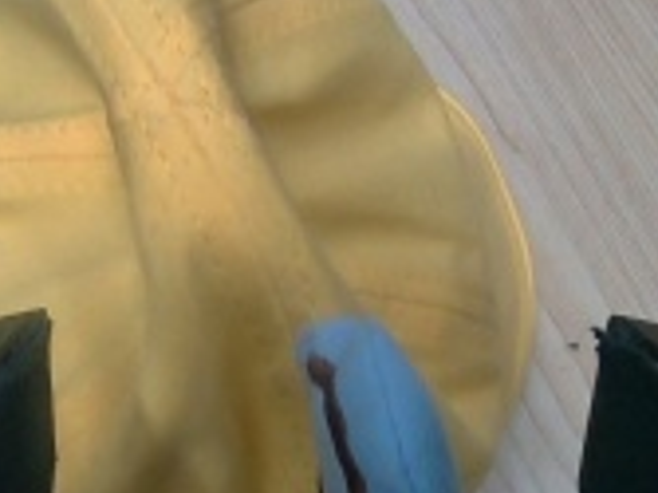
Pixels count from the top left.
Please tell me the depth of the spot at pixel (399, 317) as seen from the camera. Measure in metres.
0.172 m or so.

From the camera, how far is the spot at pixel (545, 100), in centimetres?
Looks like 29.6 cm.

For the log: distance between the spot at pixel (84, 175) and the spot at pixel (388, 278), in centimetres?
About 6.2 cm, straight-line.

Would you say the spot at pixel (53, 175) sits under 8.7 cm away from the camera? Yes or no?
no

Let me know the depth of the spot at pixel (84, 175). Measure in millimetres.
Depth: 149 mm.

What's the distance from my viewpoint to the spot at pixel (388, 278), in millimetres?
Approximately 172 mm.

